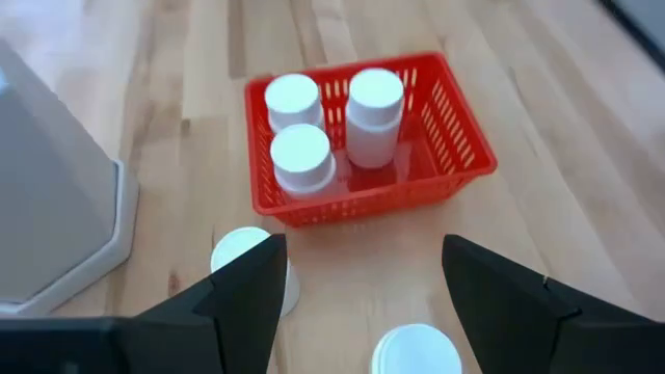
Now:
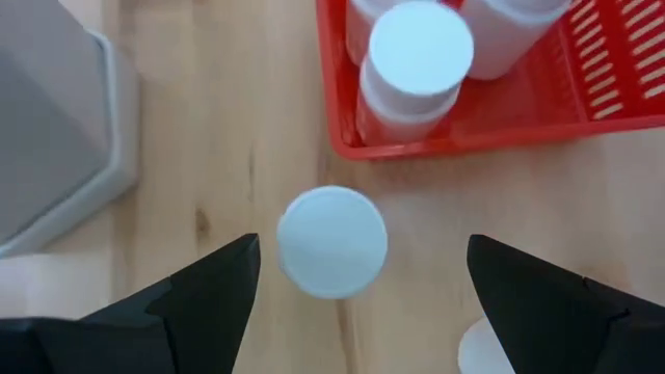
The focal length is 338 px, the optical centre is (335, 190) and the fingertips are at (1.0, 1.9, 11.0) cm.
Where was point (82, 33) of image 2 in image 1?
[106, 159]
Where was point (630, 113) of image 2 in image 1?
[458, 171]
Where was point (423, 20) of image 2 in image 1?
[299, 134]
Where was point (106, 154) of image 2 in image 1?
[110, 235]
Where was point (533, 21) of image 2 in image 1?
[380, 129]
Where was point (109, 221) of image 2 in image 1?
[104, 287]
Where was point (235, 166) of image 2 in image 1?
[201, 240]
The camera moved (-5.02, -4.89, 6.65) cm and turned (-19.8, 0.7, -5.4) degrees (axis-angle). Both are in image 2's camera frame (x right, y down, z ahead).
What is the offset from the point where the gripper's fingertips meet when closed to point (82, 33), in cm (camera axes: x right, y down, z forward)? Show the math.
Match in image 1: (106, 159)
Lens distortion: small
Corrected for the turn = (106, 159) rotated by (19.8, -0.7, 5.4) degrees = (84, 6)
Parallax in y = 6 - 33 = -27 px
Pixels from centre = 6 - 190 = -184 px
Depth = (focal length × move down - pixels from centre × move ahead) / parallax = (338 × (-4.89) - (-184) × 6.65) / (-27) = (-1652.82 - (-1223.6)) / (-27) = -429.22 / (-27) = 15.9 cm
Right of the camera ≈ -12.1 cm
Down from the camera ≈ -7.5 cm
From the fingertips = (right, down, depth) - fingertips = (-12.1, -7.5, 15.9) - (1.0, 1.9, 11.0) = (-13.1, -9.4, 4.9) cm
If I closed now, would that point be between the fingertips? no
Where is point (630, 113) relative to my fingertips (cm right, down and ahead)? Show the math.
Match in image 1: (458, 171)
Lens distortion: small
Corrected for the turn = (458, 171) rotated by (19.8, -0.7, 5.4) degrees = (470, 60)
Parallax in x = 470 - 630 = -160 px
Pixels from centre = 470 - 335 = 135 px
Depth = (focal length × move right - pixels from centre × move ahead) / parallax = (338 × (-5.02) - 135 × 6.65) / (-160) = (-1696.76 - 897.75) / (-160) = -2594.51 / (-160) = 16.2 cm
Right of the camera ≈ 14.3 cm
Down from the camera ≈ -3.8 cm
From the fingertips = (right, down, depth) - fingertips = (14.3, -3.8, 16.2) - (1.0, 1.9, 11.0) = (13.3, -5.7, 5.2) cm
If I closed now, would that point be between the fingertips? no
